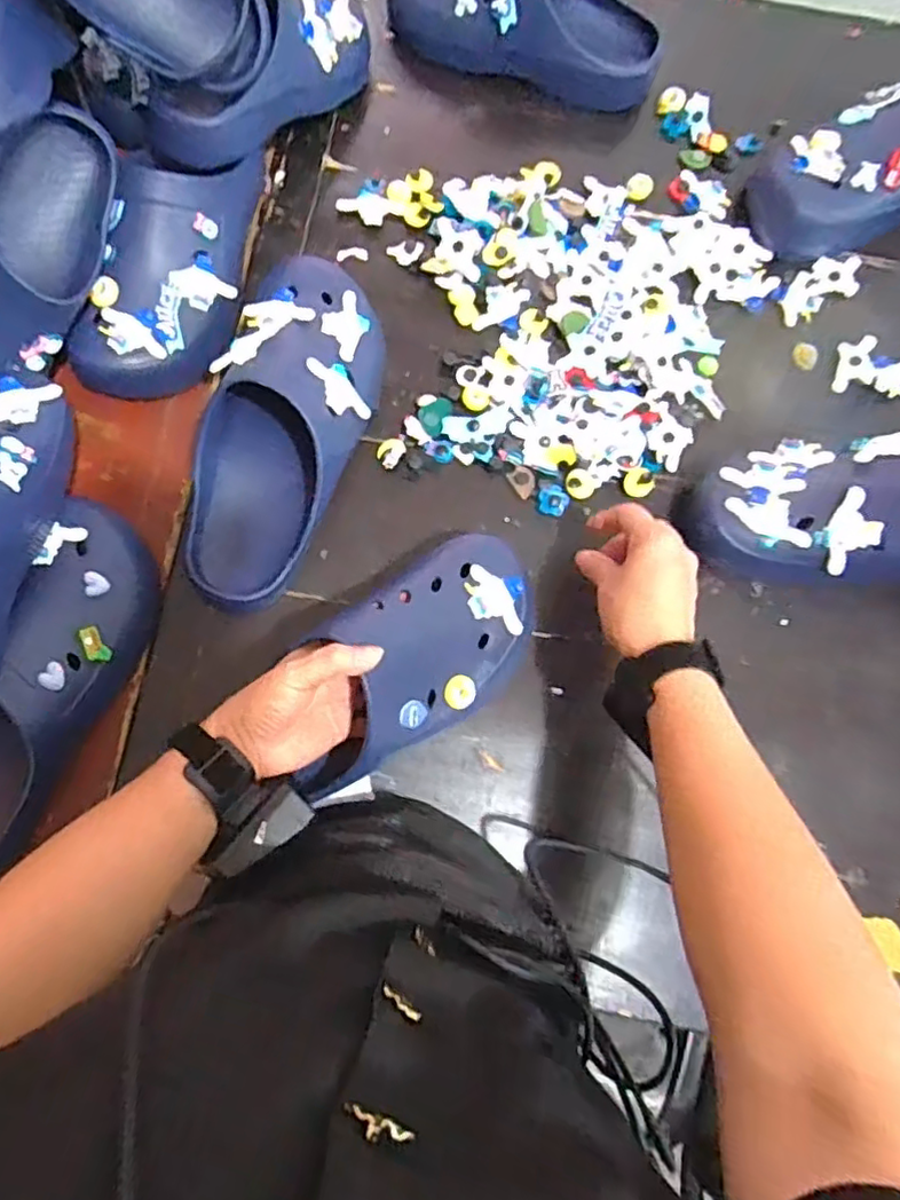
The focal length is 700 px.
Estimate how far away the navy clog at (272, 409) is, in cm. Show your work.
Opposite edges: (352, 277), (196, 590)
Real span ≈ 28.7 cm
Apparent span = √((352 - 196)² + (590 - 277)²) = 350 px
Distance from the camera = focal length × real span / apparent span = 700 × 28.7 / 350 = 57.4 cm
